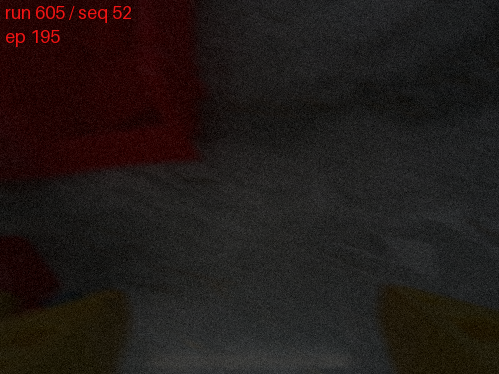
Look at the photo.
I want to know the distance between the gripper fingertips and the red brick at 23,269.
24.7 cm away.

